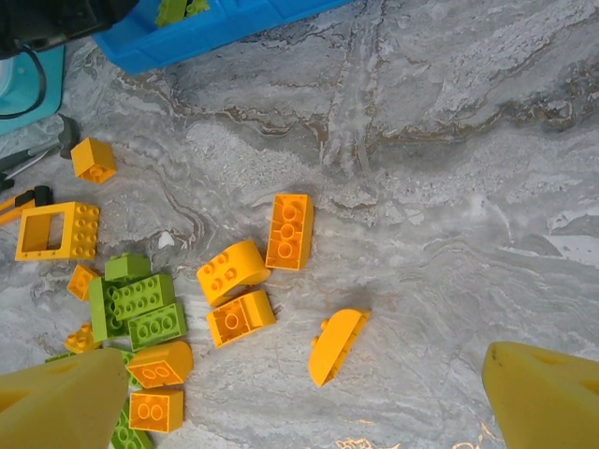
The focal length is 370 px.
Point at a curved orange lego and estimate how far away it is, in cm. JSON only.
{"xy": [333, 345], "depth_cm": 26.9}
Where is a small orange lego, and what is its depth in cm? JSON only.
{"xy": [238, 268], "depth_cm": 30.5}
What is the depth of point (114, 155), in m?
0.45
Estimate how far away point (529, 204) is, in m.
0.26
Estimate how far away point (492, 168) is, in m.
0.28
